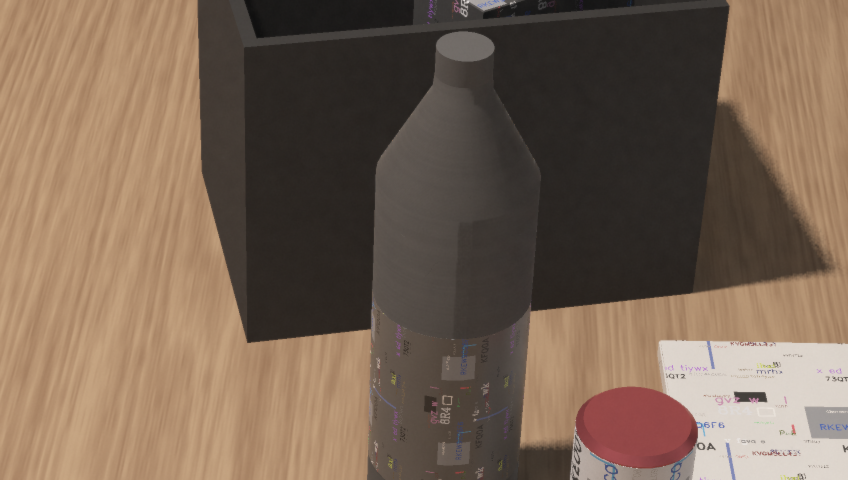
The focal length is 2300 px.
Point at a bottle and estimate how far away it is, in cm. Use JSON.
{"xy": [452, 280], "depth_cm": 121.3}
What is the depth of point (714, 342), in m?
1.476
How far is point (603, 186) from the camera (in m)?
1.468
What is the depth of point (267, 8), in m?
1.559
